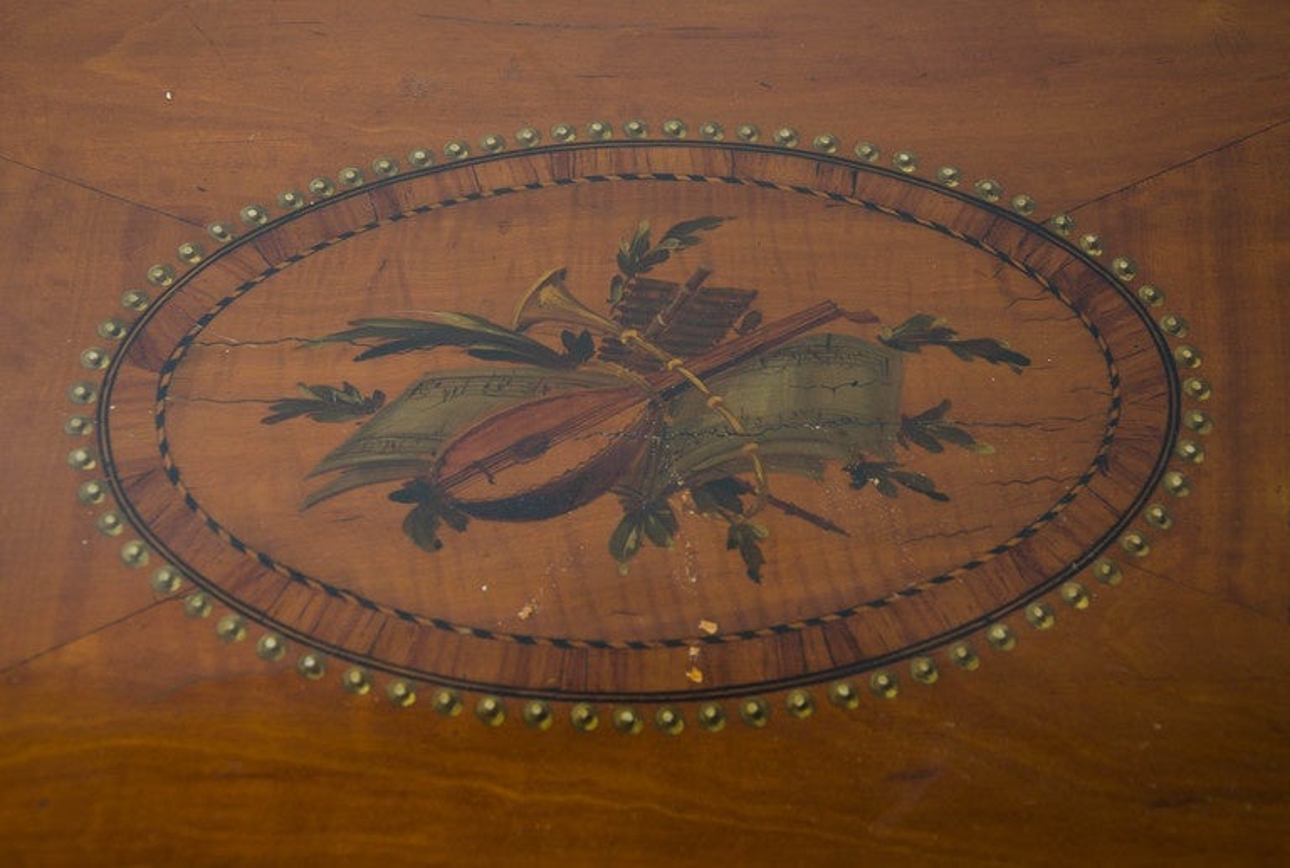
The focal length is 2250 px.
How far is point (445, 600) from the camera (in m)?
0.592
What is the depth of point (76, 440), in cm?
62.4
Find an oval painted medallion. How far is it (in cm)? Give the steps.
Position in the image: (635, 418)
Endpoints: (98, 427), (1173, 410)
Size in the image = √((1173 − 98)² + (427 − 410)²) = 1075 px
Actual size ≈ 30.0 cm
Distance = focal length × actual size / size in the image = 2250 × 30.0 / 1075 = 62.8 cm
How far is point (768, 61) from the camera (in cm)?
72.9
